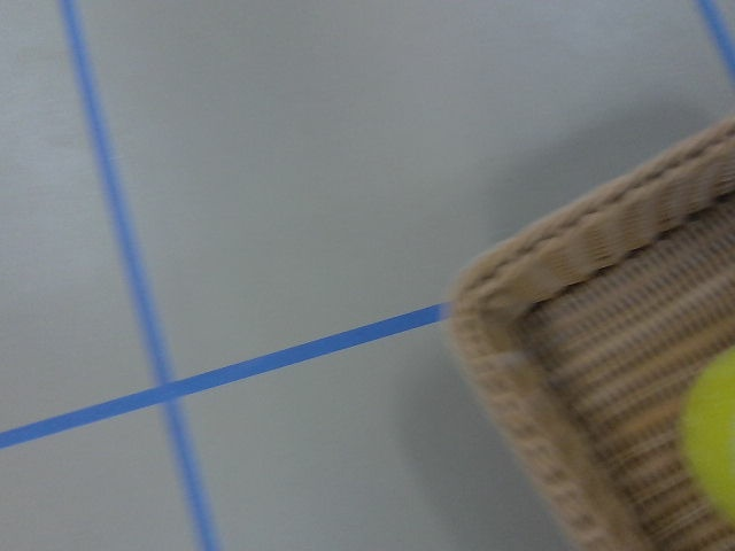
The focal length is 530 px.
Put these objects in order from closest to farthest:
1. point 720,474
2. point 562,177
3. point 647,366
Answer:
point 720,474
point 647,366
point 562,177

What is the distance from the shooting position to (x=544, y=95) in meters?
0.339

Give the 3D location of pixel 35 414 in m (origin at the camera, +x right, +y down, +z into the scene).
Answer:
(-0.217, 0.090, 0.347)

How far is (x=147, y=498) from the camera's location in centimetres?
33.3

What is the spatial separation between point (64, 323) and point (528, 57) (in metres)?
0.350

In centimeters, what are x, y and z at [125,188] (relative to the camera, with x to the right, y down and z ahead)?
(-16.3, -6.0, 36.0)

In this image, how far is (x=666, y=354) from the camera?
30.1 centimetres

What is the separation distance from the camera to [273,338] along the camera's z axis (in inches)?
13.30

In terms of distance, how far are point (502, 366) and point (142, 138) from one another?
27.9cm

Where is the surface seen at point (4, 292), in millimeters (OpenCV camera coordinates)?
(-246, 10, 359)

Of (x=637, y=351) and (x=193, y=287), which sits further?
(x=193, y=287)

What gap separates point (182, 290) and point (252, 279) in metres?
0.047

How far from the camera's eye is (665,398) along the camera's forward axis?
11.77 inches

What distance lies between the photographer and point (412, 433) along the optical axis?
0.321 meters

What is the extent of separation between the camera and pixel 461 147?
0.341 m

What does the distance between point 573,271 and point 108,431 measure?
0.301 meters

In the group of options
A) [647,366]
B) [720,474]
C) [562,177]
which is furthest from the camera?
[562,177]

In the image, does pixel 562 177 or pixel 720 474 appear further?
pixel 562 177

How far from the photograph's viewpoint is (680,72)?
0.333 meters

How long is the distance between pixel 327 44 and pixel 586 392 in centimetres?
27.4

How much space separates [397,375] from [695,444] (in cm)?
16.3

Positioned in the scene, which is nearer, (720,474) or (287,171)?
(720,474)

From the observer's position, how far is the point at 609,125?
33.3cm
